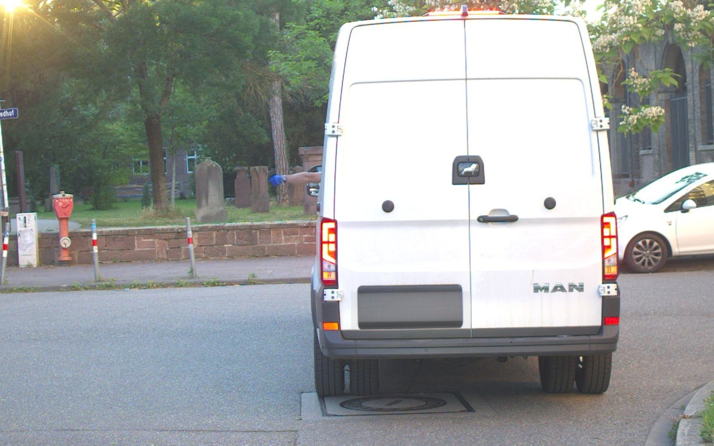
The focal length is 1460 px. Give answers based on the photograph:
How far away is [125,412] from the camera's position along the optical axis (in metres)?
9.66

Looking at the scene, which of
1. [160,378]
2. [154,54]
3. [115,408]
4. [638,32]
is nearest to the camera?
[115,408]

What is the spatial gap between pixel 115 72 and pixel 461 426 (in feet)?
110

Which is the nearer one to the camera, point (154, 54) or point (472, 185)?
point (472, 185)

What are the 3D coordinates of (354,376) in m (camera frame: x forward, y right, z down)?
(10.35, -0.02, 1.08)

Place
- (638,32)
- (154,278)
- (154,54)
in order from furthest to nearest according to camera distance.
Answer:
(154,54), (154,278), (638,32)

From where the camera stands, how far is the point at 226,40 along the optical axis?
41.4 m

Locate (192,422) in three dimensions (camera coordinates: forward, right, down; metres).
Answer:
(9.25, -1.05, 1.26)

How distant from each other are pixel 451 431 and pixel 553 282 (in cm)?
111

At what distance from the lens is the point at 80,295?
67.0 feet

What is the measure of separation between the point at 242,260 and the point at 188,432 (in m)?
16.3

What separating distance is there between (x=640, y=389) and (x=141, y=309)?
8.36 metres

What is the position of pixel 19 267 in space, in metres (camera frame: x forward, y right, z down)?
(22.74, -5.28, 0.70)

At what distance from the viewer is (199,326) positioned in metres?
15.4

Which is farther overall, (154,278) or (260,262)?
(260,262)

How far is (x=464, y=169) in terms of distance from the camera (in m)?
9.07

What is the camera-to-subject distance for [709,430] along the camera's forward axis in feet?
27.1

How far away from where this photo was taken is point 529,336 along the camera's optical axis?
9.05 metres

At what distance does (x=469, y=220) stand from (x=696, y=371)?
335 cm

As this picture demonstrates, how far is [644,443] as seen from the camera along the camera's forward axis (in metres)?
8.64

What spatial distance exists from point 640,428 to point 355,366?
193 cm

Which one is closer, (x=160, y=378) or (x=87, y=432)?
(x=87, y=432)

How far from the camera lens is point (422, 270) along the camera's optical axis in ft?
29.7
